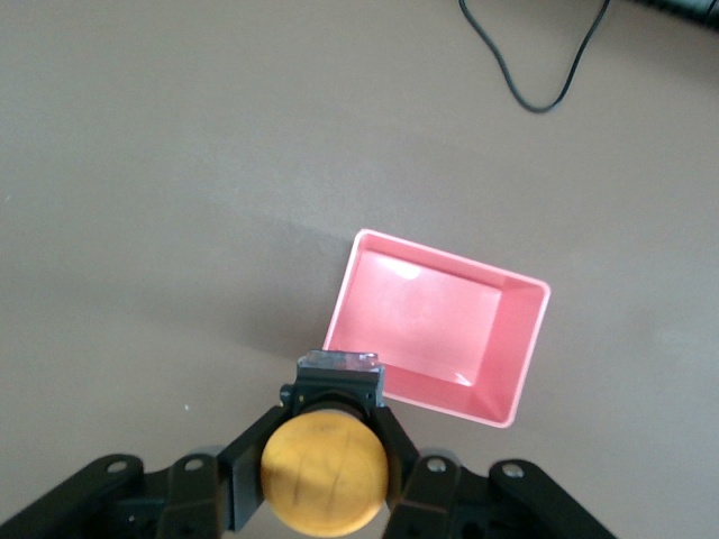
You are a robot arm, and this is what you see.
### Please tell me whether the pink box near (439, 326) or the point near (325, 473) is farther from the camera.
the pink box

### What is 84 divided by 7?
It's 12.

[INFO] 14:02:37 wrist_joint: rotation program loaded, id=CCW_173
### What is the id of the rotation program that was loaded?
The rotation program's id is CCW_173.

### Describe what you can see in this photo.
An empty pink rectangular container sits on a plain grey-beige surface. Black gripper parts with a round yellow piece reach in from the bottom edge. A dark cable loops down from the top, near a dark object in the top right corner.

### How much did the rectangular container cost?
Can't tell from the photo.

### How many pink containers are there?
Just one.

